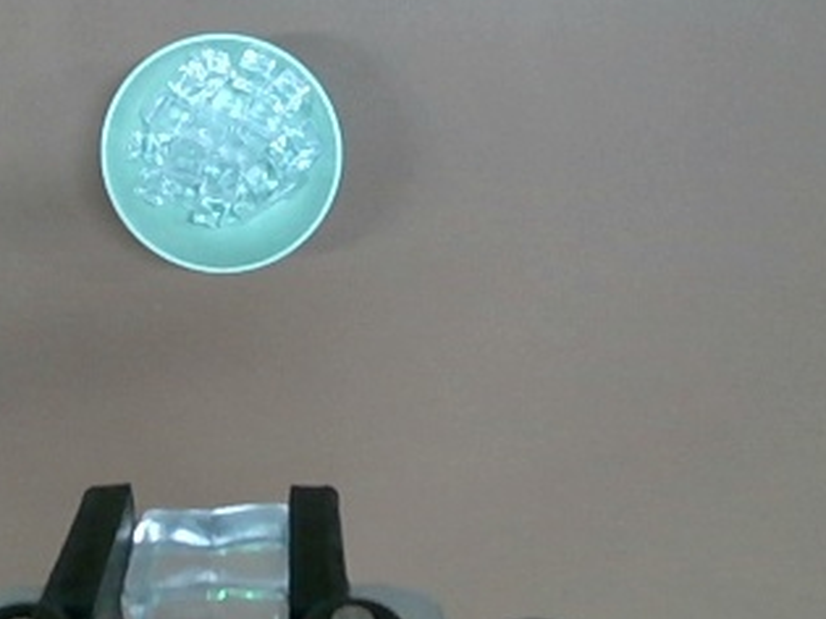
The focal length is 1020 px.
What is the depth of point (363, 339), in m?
0.631
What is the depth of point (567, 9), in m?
0.598
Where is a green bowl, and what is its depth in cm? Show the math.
Location: (237, 247)
Opposite edges: (103, 153), (342, 153)
Apparent size = 342 - 103 = 239 px
Actual size ≈ 13.5 cm
Distance from the camera = focal length × actual size / apparent size = 1020 × 13.5 / 239 = 57.6 cm
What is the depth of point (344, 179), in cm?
61.5
